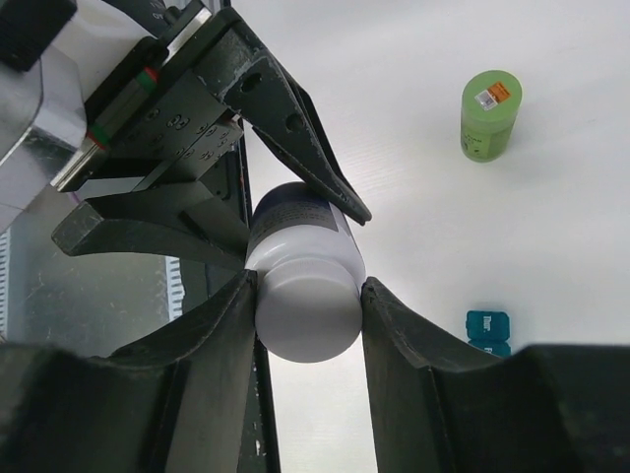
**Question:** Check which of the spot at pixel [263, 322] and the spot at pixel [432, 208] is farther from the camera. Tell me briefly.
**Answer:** My answer is the spot at pixel [432, 208].

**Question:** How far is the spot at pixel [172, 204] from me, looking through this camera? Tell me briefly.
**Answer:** About 0.173 m.

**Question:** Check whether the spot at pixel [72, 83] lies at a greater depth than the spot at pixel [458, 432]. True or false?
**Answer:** True

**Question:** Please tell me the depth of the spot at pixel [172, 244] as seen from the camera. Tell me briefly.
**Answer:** About 0.165 m from the camera.

